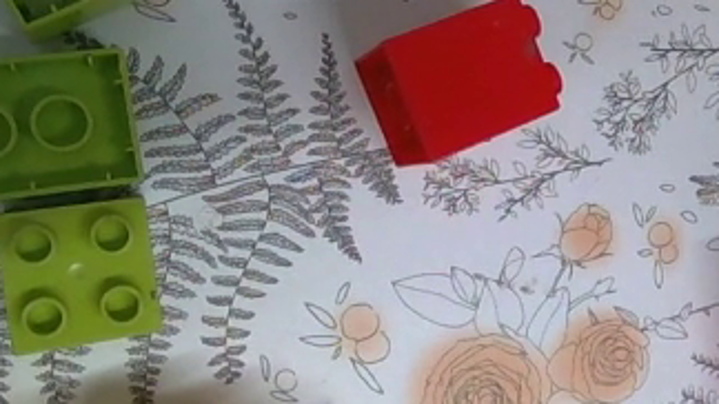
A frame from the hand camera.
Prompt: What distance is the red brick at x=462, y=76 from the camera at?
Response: I'd say 21.2cm.

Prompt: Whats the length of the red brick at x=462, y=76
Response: Best guess, 4.7cm.

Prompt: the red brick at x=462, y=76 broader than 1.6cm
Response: Yes.

